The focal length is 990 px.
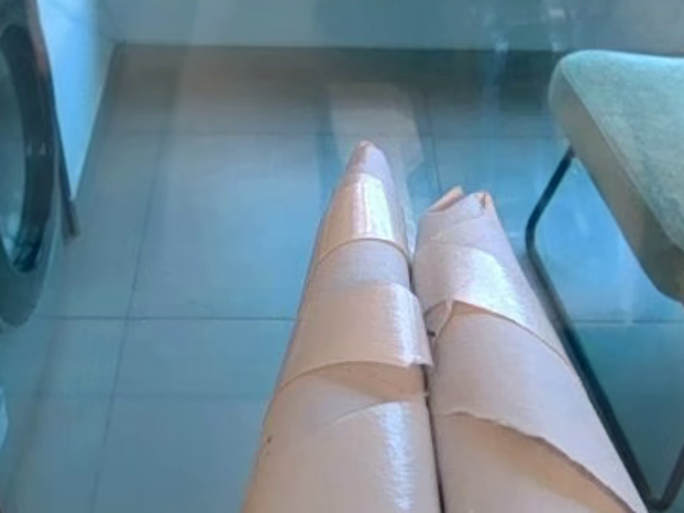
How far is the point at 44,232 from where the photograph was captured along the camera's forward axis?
724mm

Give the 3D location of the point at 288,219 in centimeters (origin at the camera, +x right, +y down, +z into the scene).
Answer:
(-3.9, -2.6, 72.5)

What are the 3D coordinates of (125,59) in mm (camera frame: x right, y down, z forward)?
(-140, -125, 637)

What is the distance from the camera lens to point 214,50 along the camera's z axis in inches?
25.00

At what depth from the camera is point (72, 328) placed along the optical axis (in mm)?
786

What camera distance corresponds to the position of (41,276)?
75.0cm

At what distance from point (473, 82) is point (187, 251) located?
24.5 cm

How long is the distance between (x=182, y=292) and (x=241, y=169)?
127mm

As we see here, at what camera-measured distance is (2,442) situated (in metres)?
0.871

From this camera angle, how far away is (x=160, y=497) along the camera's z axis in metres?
0.935

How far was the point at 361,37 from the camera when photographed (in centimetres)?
63.1

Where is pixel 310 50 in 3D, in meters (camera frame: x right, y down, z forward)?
(-0.021, -0.130, 0.637)

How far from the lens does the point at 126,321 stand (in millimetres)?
784

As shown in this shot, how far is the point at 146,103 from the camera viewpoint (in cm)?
65.8
